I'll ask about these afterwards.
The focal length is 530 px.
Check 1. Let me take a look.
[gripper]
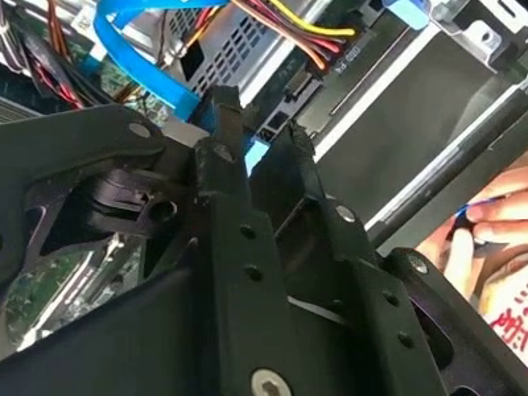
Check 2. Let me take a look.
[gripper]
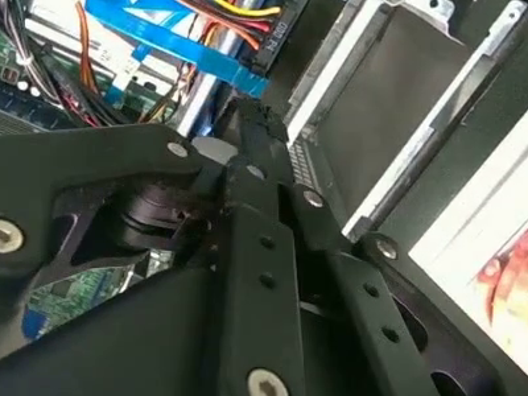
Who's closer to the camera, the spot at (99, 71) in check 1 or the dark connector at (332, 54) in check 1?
The dark connector at (332, 54) in check 1
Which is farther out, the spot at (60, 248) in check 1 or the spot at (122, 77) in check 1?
The spot at (122, 77) in check 1
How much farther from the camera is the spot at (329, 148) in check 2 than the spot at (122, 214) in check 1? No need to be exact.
23cm
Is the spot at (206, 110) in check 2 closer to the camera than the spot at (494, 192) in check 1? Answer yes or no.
Yes
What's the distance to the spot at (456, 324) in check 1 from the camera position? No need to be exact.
Approximately 11cm
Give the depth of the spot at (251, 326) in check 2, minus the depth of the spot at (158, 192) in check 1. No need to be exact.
-4cm
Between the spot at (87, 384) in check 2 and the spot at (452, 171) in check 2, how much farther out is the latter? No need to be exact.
Approximately 14cm
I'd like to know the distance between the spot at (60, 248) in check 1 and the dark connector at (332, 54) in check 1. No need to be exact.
Approximately 12cm
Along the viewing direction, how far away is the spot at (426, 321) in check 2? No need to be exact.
Approximately 11cm
